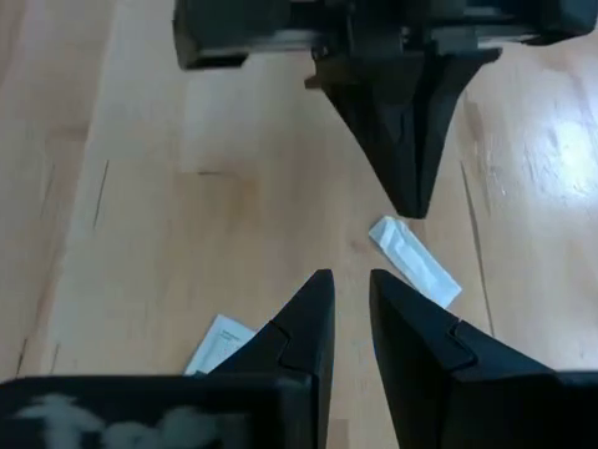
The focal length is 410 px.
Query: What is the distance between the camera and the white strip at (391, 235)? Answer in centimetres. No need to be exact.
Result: 23 centimetres
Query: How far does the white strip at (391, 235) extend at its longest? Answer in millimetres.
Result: 61 millimetres
